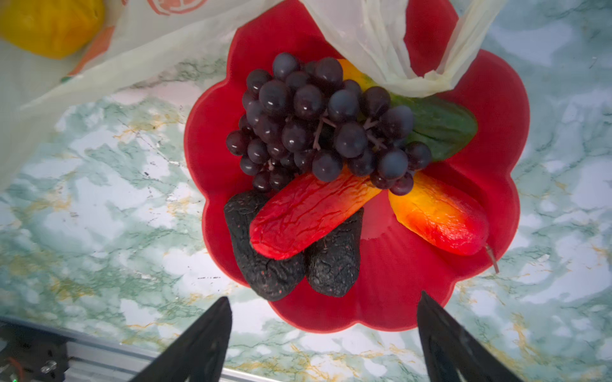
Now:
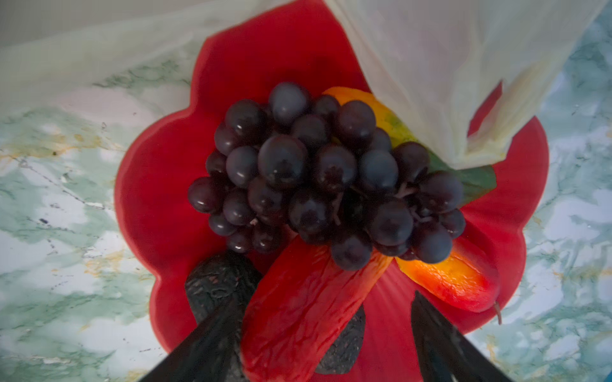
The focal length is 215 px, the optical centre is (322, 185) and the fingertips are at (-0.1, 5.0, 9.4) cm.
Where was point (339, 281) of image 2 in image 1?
[320, 193]
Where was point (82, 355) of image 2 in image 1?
[163, 275]
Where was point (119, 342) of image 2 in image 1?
[185, 268]
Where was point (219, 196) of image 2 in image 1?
[246, 143]
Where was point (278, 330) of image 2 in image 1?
[271, 215]
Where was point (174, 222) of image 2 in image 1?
[218, 165]
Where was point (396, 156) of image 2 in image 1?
[360, 96]
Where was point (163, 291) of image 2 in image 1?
[210, 212]
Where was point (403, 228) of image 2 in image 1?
[358, 140]
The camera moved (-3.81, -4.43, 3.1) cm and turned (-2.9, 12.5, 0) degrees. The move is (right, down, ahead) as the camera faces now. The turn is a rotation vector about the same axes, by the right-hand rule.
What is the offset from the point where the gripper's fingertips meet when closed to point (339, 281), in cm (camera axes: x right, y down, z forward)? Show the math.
Same point in image 1: (320, 193)
Lens distortion: small
With the camera's turn undone = (320, 193) rotated by (2.9, -12.5, 0) degrees = (272, 182)
Disparity in y = 182 - 281 = -99 px
Pixels from centre = 182 - 185 = -3 px
Depth = (focal length × move down - pixels from centre × move ahead) / disparity = (215 × (-4.43) - (-3) × 3.1) / (-99) = (-952.45 - (-9.3)) / (-99) = -943.15 / (-99) = 9.5 cm
Right of the camera ≈ 0.8 cm
Down from the camera ≈ 4.0 cm
Offset = (right, down, depth) - fingertips = (0.8, 4.0, 9.5) - (-0.1, 5.0, 9.4) = (0.9, -1.0, 0.1) cm
Between the fingers? maybe
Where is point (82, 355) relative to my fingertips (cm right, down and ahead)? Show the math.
Same point in image 1: (163, 275)
Lens distortion: small
With the camera's turn undone = (163, 275) rotated by (2.9, -12.5, 0) degrees = (80, 281)
Disparity in y = 281 - 355 = -74 px
Pixels from centre = 281 - 185 = 96 px
Depth = (focal length × move down - pixels from centre × move ahead) / disparity = (215 × (-4.43) - 96 × 3.1) / (-74) = (-952.45 - 297.6) / (-74) = -1250.05 / (-74) = 16.9 cm
Right of the camera ≈ -19.0 cm
Down from the camera ≈ 12.5 cm
Offset = (right, down, depth) - fingertips = (-19.0, 12.5, 16.9) - (-0.1, 5.0, 9.4) = (-18.9, 7.5, 7.5) cm
Between the fingers? no
